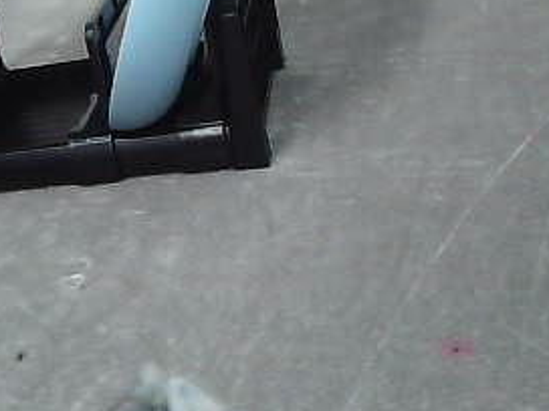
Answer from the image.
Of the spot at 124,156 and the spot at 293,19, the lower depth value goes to the spot at 124,156.
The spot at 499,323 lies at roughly thirty-one centimetres from the camera.
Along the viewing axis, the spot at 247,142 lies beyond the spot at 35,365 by nine centimetres.
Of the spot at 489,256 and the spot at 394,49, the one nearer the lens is the spot at 489,256.
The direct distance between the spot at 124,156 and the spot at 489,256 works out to eighteen centimetres.
